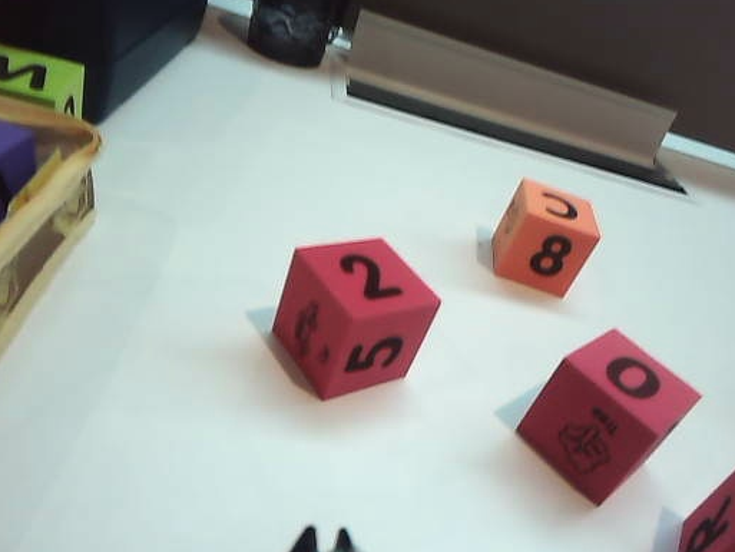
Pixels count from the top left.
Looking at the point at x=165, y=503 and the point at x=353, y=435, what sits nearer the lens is the point at x=165, y=503.
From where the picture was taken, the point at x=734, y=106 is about 761 mm away.
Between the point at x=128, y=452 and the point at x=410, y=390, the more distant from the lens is the point at x=410, y=390.
